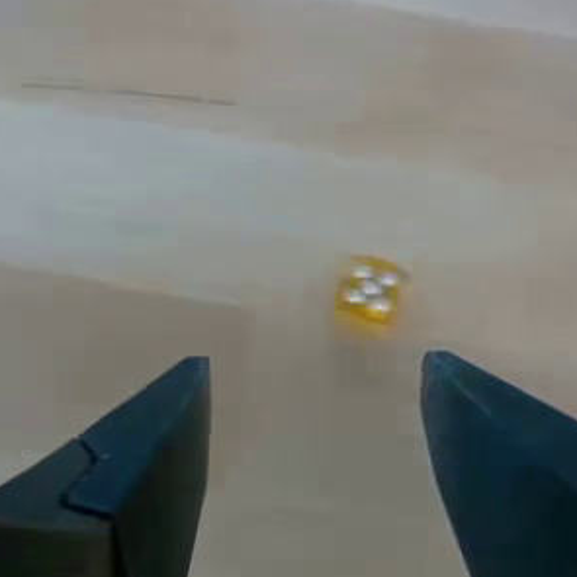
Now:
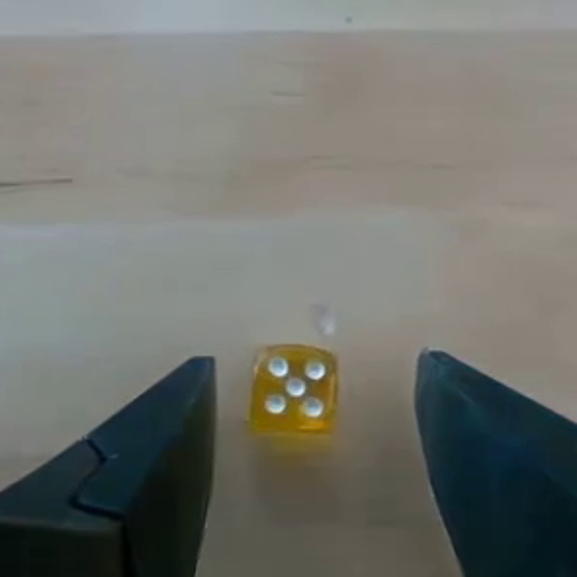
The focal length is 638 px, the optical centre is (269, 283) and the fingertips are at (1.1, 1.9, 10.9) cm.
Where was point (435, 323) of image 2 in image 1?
[474, 274]
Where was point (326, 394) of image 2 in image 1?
[393, 297]
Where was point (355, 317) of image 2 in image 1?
[421, 251]
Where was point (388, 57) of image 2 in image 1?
[506, 50]
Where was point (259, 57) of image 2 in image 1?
[402, 32]
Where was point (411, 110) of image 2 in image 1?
[512, 98]
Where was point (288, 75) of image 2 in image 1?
[422, 51]
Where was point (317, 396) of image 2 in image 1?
[387, 297]
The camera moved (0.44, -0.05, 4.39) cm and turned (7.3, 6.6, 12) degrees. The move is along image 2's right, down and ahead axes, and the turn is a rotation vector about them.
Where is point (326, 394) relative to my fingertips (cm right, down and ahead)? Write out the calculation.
In image 1: (393, 297)
Lens distortion: small
With the camera's turn undone = (393, 297) rotated by (-7.3, -6.6, -12) degrees = (328, 359)
Parallax in y = 359 - 394 = -35 px
Pixels from centre = 359 - 283 = 76 px
Depth = (focal length * move down - pixels from centre * move ahead) / parallax = (638 * (-0.05) - 76 * 4.39) / (-35) = (-31.9 - 333.64) / (-35) = -365.54 / (-35) = 10.4 cm
Right of the camera = (x - centre x) * depth / focal length = (326 - 269) * 10.4 / 638 = 0.9 cm
Down from the camera = (y - centre y) * depth / focal length = (394 - 283) * 10.4 / 638 = 1.8 cm
From the fingertips = (right, down, depth) - fingertips = (0.9, 1.8, 10.4) - (1.1, 1.9, 10.9) = (-0.2, -0.1, -0.5) cm
Between the fingers? yes
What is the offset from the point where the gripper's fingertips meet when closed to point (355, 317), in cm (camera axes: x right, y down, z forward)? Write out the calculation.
In image 1: (421, 251)
Lens distortion: small, but there's too little parallax to triangulate reliably
Depth by eye ~ 12.2 cm
Right of the camera = (x - centre x) * depth / focal length = (355 - 269) * 12.2 / 638 = 1.6 cm
Down from the camera = (y - centre y) * depth / focal length = (317 - 283) * 12.2 / 638 = 0.7 cm
From the fingertips = (right, down, depth) - fingertips = (1.6, 0.7, 12.2) - (1.1, 1.9, 10.9) = (0.5, -1.2, 1.3) cm
Between the fingers? no
